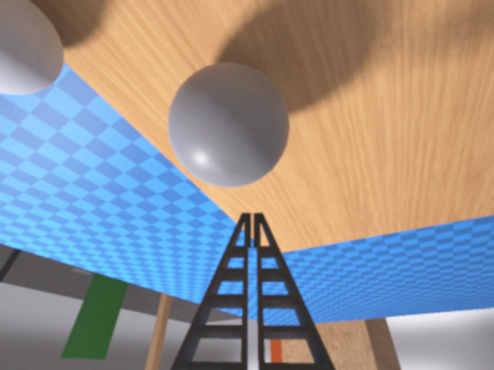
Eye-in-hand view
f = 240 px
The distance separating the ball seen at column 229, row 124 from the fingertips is 0.046 m.
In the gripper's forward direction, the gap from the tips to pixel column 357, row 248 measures 0.084 m.
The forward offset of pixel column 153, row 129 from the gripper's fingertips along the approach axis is 0.073 m.
